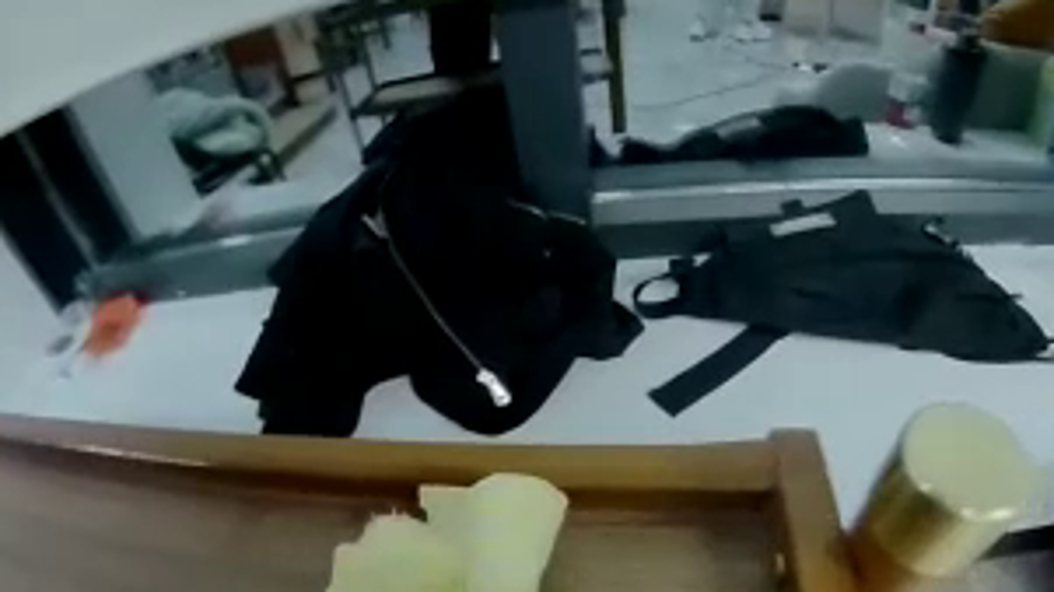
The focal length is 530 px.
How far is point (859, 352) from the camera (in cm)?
48.5
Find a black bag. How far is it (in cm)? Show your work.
Position in the image: (432, 274)
Endpoints: (259, 407), (543, 215)
Size in pixels = sqrt((543 - 259)**2 + (407 - 215)**2) = 343 px
True size ~ 37.9 cm
Distance = focal length * true size / size in pixels = 530 * 37.9 / 343 = 58.6 cm
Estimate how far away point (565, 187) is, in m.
0.562
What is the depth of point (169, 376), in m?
0.667
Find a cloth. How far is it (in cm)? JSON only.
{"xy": [393, 555], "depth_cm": 12.6}
